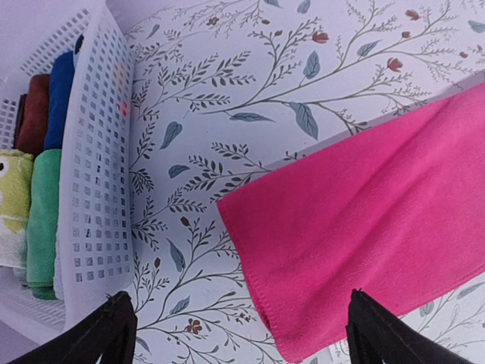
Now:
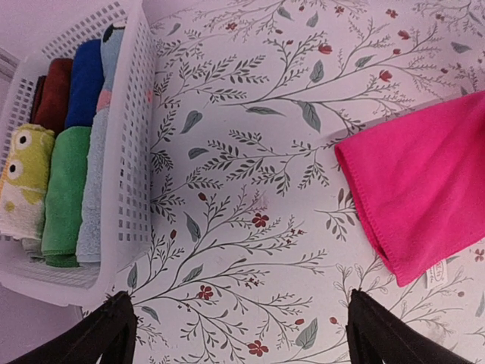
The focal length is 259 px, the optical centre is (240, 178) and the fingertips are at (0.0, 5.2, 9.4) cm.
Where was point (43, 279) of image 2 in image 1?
[26, 313]
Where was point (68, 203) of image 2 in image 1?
[46, 233]
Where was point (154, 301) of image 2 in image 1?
[144, 331]
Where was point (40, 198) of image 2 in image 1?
[22, 226]
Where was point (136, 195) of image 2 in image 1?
[110, 225]
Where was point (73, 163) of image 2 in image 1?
[48, 190]
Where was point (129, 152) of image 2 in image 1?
[98, 179]
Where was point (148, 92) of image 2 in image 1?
[123, 104]
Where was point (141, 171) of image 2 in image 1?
[116, 197]
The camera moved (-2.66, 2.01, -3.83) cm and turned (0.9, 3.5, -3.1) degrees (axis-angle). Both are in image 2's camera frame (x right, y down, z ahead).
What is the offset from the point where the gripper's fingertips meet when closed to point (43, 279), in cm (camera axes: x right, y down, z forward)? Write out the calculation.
Match in image 1: (26, 313)
Lens distortion: too large to triangulate
Estimated depth ≈ 18.0 cm
Right of the camera ≈ -18.3 cm
Down from the camera ≈ 9.4 cm
From the fingertips = (right, down, depth) − fingertips = (-18.3, 9.4, 18.0) − (0.0, 5.2, 9.4) = (-18.3, 4.2, 8.6) cm
Between the fingers? no
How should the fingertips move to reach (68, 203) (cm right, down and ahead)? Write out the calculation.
Match in image 1: (46, 233)
Lens distortion: too large to triangulate
Estimated depth ≈ 22.6 cm
Right of the camera ≈ -17.7 cm
Down from the camera ≈ 2.6 cm
From the fingertips = (right, down, depth) − fingertips = (-17.7, 2.6, 22.6) − (0.0, 5.2, 9.4) = (-17.7, -2.6, 13.2) cm
Between the fingers? no
